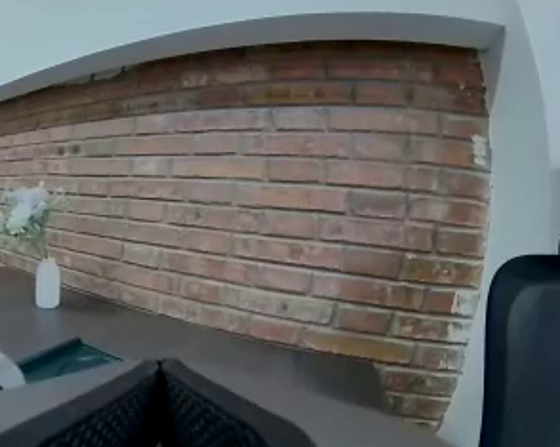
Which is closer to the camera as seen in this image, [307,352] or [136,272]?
[307,352]

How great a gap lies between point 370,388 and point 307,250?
11.40 inches

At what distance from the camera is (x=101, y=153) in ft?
2.248

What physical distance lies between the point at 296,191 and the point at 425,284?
1.073ft

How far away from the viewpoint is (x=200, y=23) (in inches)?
20.16

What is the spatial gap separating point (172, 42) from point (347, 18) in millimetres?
372

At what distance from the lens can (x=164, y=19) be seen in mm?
519

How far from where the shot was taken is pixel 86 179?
691 mm

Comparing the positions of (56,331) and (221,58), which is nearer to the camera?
(56,331)

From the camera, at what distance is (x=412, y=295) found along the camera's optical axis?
23.85 inches

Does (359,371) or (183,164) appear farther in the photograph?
(183,164)

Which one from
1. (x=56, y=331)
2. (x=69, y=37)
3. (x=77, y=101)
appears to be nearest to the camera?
(x=56, y=331)

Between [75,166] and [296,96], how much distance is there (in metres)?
0.653

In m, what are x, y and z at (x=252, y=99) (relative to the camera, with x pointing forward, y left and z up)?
(0.641, 0.050, 0.283)

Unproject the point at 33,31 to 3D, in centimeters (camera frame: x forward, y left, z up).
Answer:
(55.8, 69.6, 62.6)

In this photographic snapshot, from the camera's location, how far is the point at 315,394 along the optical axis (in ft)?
1.494

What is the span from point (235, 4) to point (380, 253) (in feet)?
1.888

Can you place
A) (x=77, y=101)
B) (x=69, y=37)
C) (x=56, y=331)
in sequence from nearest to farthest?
(x=56, y=331) → (x=69, y=37) → (x=77, y=101)

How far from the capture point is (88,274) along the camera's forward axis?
2.251ft

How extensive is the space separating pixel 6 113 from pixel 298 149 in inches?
44.28

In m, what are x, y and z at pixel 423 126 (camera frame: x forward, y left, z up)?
(0.604, -0.306, 0.193)

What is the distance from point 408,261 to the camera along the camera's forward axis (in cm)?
60.8

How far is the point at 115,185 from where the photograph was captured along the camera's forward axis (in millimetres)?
679
